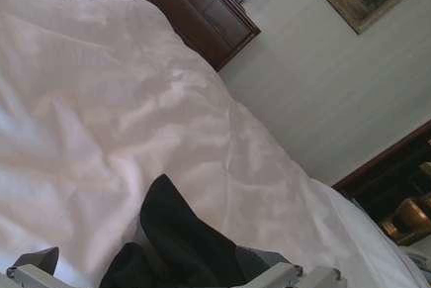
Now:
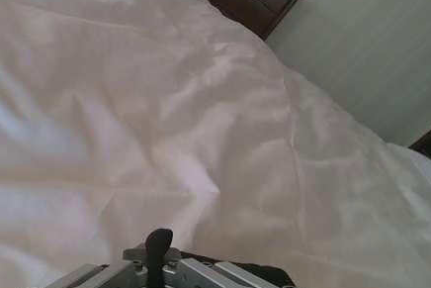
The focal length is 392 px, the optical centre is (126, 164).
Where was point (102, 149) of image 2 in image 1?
[70, 150]
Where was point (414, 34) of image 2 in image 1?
[347, 86]
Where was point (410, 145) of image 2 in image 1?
[334, 184]
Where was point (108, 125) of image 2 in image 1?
[76, 130]
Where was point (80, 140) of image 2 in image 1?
[53, 139]
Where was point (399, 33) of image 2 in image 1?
[335, 83]
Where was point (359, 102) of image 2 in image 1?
[295, 139]
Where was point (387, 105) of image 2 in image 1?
[318, 145]
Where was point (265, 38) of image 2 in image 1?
[219, 69]
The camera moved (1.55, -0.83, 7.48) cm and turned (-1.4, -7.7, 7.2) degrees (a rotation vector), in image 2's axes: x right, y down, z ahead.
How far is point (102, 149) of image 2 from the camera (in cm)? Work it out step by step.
In image 1: (70, 150)
Lens distortion: small
Corrected for the turn = (70, 150) rotated by (1.4, 7.7, -7.2) degrees = (121, 144)
Parallax in x = 121 - 102 = 19 px
Pixels from centre = 121 - 126 = -5 px
Depth = (focal length · move right - pixels from centre · move ahead) / parallax = (392 · 1.55 - (-5) · 7.48) / 19 = (607.6 - (-37.4)) / 19 = 645 / 19 = 33.9 cm
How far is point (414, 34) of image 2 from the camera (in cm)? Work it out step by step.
In image 1: (347, 86)
Lens distortion: small
Corrected for the turn = (347, 86) rotated by (1.4, 7.7, -7.2) degrees = (410, 35)
Parallax in x = 410 - 414 = -4 px, too small to triangulate
Depth by eye ≈ 278.2 cm
